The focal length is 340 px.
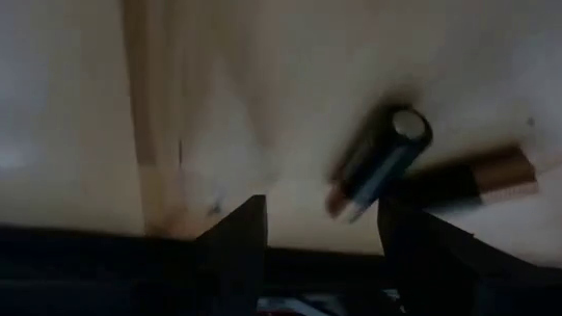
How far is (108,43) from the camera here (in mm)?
70

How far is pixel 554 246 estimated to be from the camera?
18.9 centimetres

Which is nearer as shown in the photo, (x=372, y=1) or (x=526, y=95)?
(x=372, y=1)

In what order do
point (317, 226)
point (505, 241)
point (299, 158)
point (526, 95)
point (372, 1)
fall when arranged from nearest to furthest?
point (372, 1) < point (526, 95) < point (299, 158) < point (317, 226) < point (505, 241)

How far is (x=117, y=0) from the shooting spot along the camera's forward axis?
62 millimetres

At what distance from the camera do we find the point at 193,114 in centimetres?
9.0

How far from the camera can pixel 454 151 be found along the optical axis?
104 mm

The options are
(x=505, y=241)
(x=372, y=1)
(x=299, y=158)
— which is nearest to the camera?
(x=372, y=1)

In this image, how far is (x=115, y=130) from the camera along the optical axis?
0.313 feet

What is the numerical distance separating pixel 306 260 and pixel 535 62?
14.5cm

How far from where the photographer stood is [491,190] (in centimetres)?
10.2

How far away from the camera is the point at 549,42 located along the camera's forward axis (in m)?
0.069

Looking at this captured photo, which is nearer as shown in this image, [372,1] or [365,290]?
[372,1]

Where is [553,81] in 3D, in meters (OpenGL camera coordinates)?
(0.067, 0.019, -0.078)

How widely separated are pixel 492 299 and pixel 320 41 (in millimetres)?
59

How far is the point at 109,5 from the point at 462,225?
163 mm

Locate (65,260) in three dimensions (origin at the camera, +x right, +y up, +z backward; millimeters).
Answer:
(-98, -47, -158)

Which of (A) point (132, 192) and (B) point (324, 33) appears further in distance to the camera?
(A) point (132, 192)

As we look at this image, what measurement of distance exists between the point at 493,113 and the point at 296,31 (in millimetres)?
61

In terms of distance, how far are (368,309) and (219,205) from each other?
0.357 feet

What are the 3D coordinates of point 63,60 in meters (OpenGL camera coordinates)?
(-0.047, 0.021, -0.074)

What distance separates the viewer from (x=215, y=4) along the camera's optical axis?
0.206ft

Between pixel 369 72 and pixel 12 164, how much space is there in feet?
0.371
